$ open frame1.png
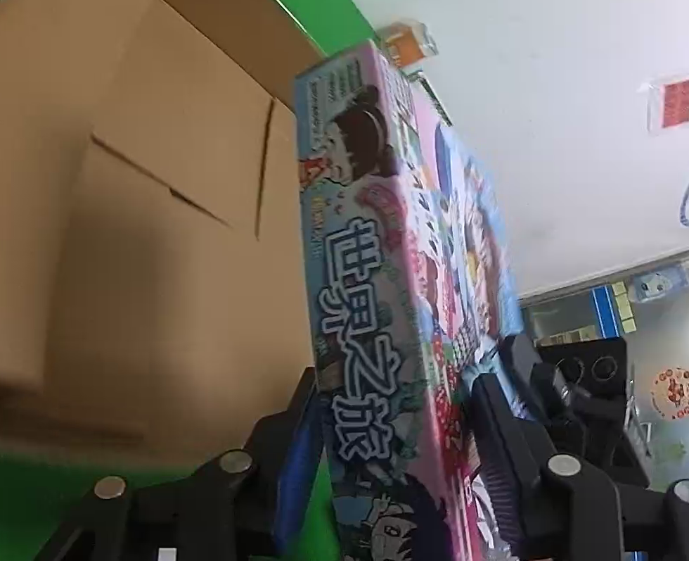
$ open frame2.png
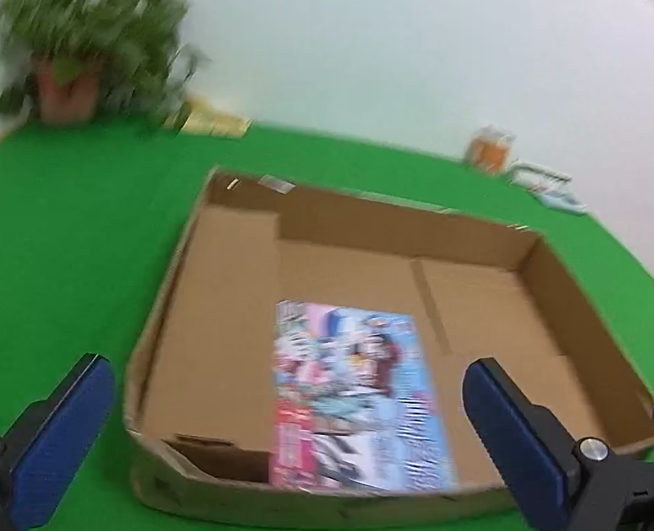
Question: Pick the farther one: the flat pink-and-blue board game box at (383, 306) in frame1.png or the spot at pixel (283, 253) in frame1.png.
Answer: the spot at pixel (283, 253) in frame1.png

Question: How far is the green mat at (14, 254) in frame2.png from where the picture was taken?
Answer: 38.3 cm

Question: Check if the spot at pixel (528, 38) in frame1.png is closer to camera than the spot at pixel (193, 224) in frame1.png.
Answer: nope

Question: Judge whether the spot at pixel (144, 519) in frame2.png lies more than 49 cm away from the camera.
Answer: nope

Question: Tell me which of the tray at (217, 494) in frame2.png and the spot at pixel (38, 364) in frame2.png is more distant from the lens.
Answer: the spot at pixel (38, 364) in frame2.png

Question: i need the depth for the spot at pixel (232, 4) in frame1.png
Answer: 27.7 cm

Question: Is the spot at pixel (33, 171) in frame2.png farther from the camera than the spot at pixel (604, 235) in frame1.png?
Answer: nope

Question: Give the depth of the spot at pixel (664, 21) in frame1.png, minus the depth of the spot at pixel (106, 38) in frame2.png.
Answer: 10.7 cm

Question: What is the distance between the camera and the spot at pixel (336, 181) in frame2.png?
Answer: 73.0 cm

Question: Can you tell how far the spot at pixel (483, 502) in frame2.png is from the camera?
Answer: 25.0 cm

